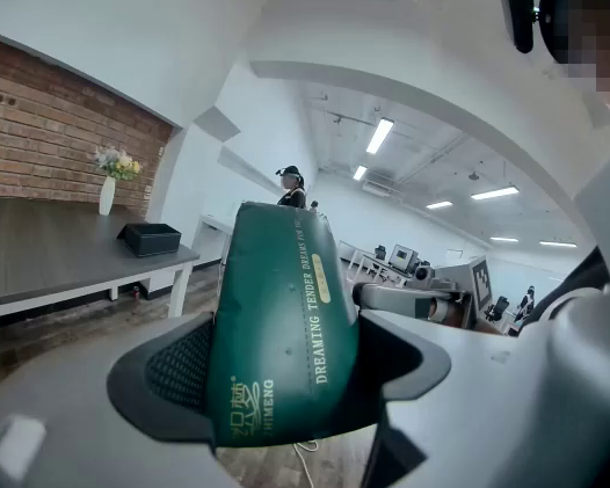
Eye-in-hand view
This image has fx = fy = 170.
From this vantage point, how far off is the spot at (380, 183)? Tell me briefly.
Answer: Looks like 17.4 feet.
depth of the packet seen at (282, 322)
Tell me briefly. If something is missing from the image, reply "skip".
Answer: 0.3 feet or so.
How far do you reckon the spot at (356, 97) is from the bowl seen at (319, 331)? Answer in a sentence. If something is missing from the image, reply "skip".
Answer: skip
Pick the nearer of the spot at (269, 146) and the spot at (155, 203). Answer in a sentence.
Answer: It's the spot at (155, 203).
